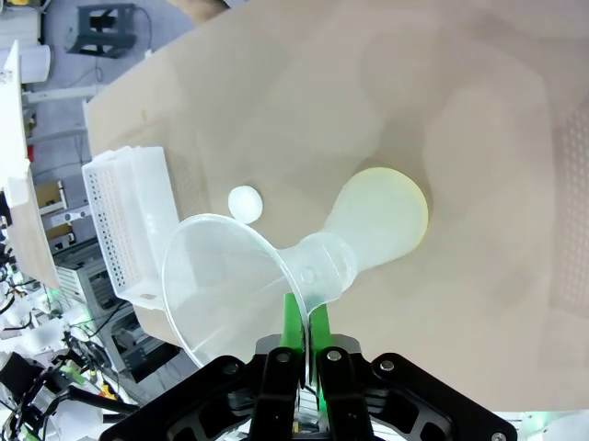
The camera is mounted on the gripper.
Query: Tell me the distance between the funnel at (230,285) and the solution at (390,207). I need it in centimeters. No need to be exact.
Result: 18 centimeters
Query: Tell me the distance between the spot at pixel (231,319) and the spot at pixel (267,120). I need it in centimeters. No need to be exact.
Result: 30 centimeters
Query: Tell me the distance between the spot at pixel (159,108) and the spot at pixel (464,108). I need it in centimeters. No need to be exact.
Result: 47 centimeters
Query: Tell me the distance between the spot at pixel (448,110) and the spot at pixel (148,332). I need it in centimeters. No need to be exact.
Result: 79 centimeters
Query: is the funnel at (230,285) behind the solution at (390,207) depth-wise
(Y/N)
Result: N
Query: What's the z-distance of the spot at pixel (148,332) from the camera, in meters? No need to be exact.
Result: 0.76 meters
